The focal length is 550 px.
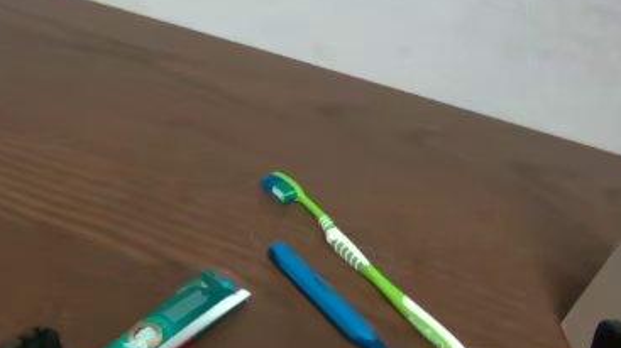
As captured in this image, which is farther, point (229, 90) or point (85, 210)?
point (229, 90)

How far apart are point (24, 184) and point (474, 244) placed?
0.316 metres

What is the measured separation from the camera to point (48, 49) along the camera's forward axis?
1.643ft

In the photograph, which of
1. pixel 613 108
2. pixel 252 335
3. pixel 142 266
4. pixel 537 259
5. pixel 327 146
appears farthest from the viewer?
pixel 613 108

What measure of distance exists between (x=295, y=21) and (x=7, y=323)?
42.1 cm

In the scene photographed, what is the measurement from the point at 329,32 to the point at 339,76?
49 millimetres

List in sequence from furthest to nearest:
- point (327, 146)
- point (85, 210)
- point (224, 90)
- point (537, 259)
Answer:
point (224, 90) → point (327, 146) → point (537, 259) → point (85, 210)

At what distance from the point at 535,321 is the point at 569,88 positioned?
32.1cm

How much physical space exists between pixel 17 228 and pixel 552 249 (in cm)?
37.9

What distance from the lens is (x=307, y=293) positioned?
12.73 inches

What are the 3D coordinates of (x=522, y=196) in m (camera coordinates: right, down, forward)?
(0.188, 0.020, 0.487)

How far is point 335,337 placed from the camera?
311mm

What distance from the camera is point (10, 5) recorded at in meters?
0.558

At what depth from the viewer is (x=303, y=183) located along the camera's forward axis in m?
0.426

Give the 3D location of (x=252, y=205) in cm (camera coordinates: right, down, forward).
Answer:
(-4.1, 2.2, 39.0)

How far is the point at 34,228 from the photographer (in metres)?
0.324

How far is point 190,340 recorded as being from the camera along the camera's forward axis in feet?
0.904

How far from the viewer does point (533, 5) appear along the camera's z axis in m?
0.543

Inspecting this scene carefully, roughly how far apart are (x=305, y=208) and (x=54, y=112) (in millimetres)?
209

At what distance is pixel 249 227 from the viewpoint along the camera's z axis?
0.370 metres

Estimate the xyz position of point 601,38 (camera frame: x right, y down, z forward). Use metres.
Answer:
(0.295, -0.138, 0.549)

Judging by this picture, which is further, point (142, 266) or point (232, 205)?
point (232, 205)

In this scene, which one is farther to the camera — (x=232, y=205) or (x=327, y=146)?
(x=327, y=146)
